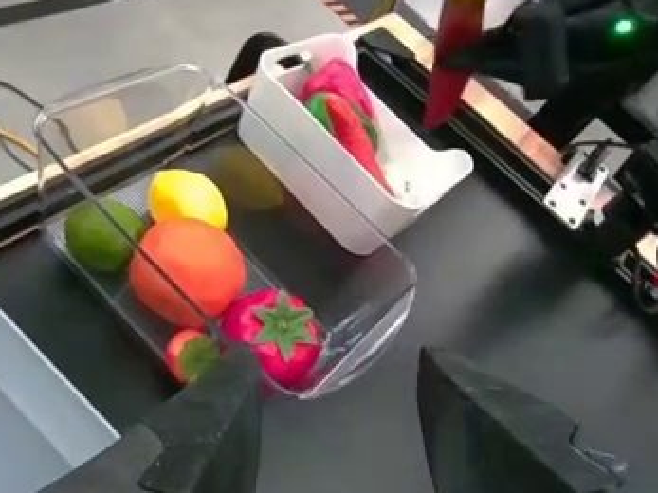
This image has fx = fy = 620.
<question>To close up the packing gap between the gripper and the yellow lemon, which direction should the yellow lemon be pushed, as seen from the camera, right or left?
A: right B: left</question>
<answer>A</answer>
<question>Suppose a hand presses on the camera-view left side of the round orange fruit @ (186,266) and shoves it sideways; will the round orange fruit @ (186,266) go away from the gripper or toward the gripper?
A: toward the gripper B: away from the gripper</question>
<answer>A</answer>
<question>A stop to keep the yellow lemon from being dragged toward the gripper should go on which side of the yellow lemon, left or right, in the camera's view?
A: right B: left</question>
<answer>A</answer>
